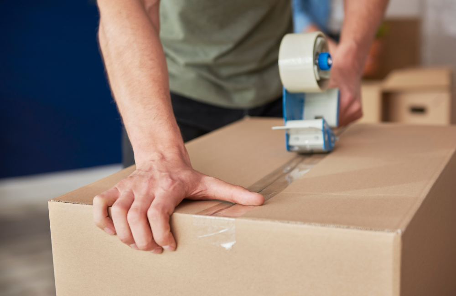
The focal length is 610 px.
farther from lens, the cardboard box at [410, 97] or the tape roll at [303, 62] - The cardboard box
